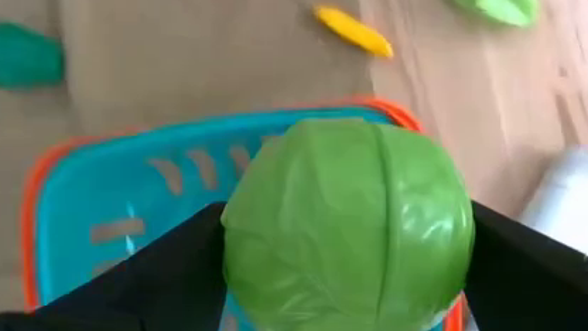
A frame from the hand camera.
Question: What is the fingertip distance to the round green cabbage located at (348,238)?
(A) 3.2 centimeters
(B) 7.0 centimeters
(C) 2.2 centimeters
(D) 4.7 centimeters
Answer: A

